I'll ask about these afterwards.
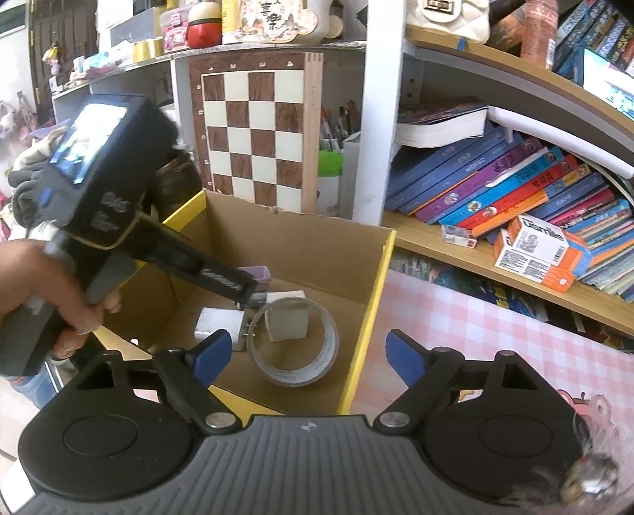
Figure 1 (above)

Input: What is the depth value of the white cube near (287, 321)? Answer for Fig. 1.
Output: 30.4 cm
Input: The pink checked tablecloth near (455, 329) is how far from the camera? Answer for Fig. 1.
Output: 34.5 cm
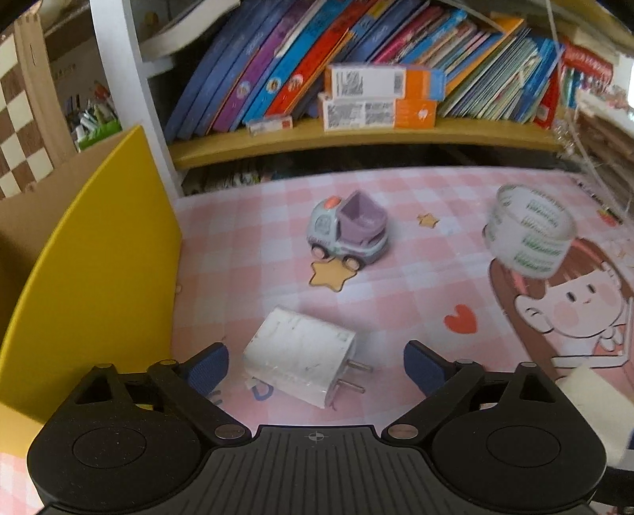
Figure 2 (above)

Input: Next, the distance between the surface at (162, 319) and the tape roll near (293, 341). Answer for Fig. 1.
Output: 16.4 cm
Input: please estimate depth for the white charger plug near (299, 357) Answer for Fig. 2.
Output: 14.7 cm
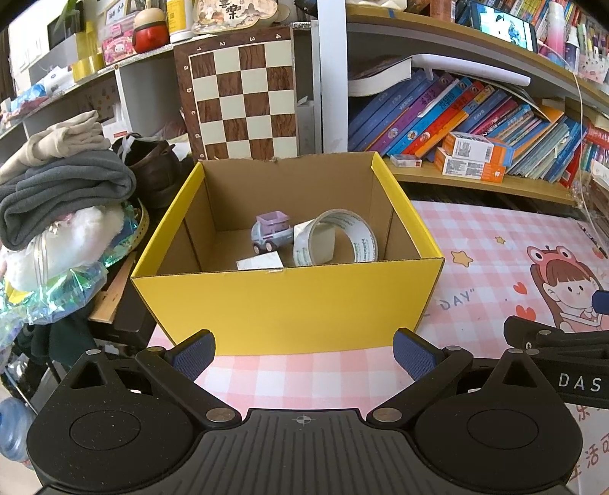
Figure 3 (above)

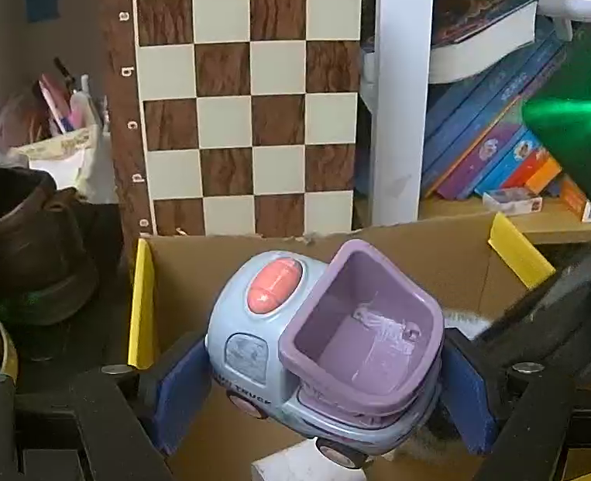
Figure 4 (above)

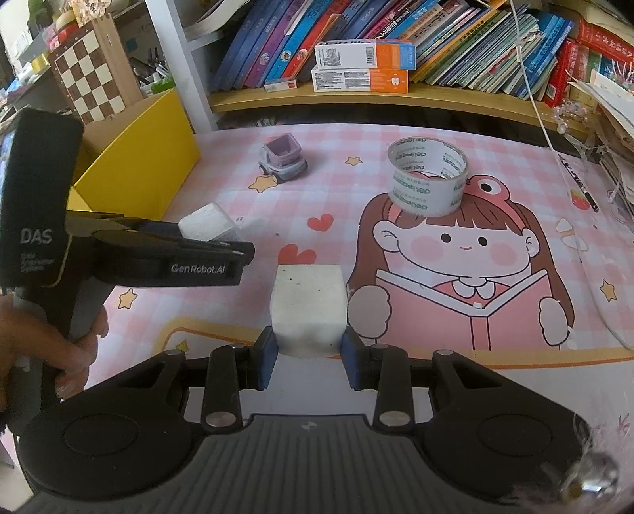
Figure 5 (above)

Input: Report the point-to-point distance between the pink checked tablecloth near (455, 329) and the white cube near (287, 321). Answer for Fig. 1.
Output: 22.1 cm
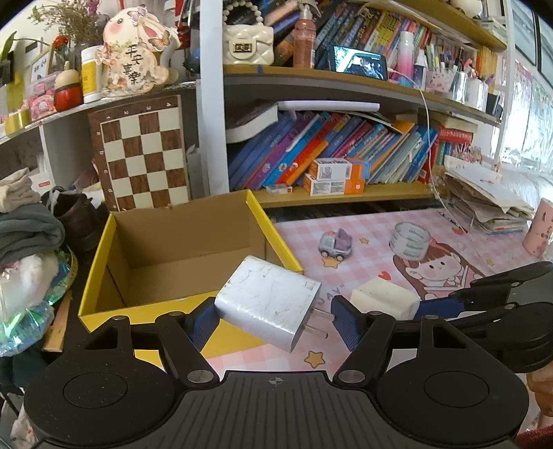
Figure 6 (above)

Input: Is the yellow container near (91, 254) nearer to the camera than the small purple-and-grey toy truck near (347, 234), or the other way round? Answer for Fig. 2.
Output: The yellow container
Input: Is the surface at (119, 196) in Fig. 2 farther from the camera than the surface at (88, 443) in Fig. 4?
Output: Yes
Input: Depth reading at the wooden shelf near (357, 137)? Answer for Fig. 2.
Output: 32.5 cm
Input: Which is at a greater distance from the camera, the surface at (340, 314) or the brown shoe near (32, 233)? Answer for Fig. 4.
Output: The brown shoe near (32, 233)
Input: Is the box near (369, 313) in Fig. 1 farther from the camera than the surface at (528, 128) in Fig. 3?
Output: No
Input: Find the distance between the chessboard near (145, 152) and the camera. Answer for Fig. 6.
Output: 33.8 cm
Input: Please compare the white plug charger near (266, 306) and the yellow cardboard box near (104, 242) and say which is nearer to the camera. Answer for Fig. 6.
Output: The white plug charger
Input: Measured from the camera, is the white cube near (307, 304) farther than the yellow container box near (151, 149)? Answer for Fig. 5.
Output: No
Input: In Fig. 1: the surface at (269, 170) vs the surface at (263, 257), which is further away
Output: The surface at (263, 257)
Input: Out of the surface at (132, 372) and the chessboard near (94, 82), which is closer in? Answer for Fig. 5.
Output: The surface at (132, 372)
